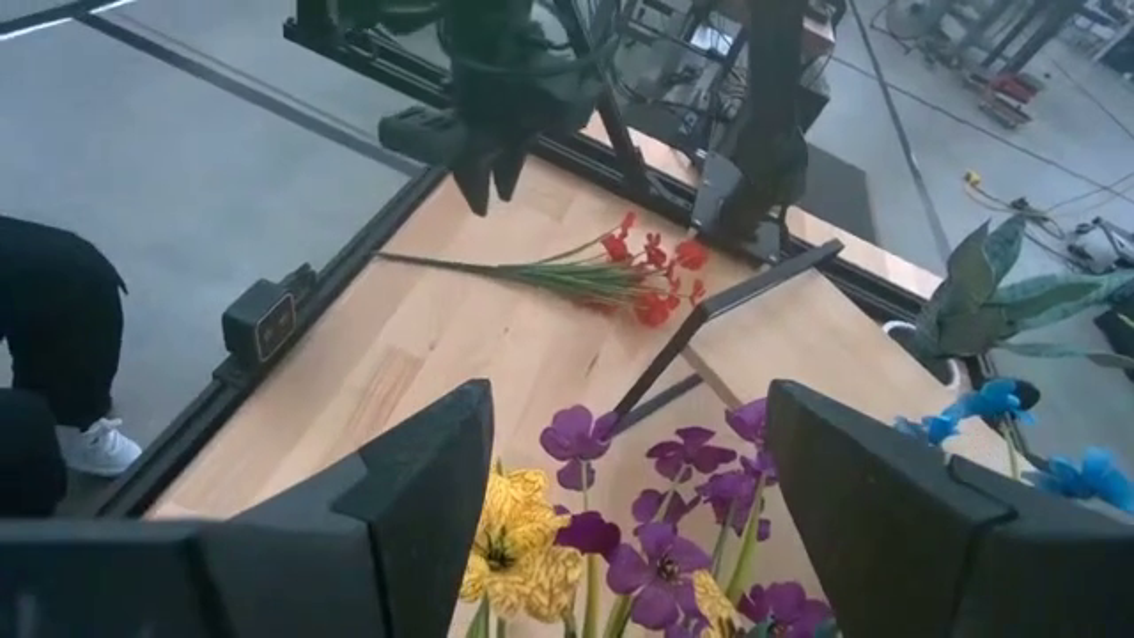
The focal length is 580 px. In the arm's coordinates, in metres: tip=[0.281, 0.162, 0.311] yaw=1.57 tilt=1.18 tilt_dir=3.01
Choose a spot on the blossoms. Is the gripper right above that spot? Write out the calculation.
Blossoms: pixel (619, 567)
Where the gripper would land: below the image
Error right in the image ≈ 0.042 m
Error up in the image ≈ 0.017 m
Image right, in the arm's axes = (cos(yaw), sin(yaw)) = (cos(1.57), sin(1.57)) = (0.001, 1.000)
Image up, in the arm's axes = (-sin(yaw), cos(yaw)) = (-1.000, 0.001)
Move = error right · image right + error up · image up = 0.042 · (0.001, 1.000) + 0.017 · (-1.000, 0.001) = (-0.017, 0.042) m
Target = tip + move = (0.281, 0.162) + (-0.017, 0.042) = (0.264, 0.204) m
Length of the move = √((-0.017)² + 0.042²) = 0.045 m
Lined up (within 0.02 m)? 0.045 ≥ 0.02, so no
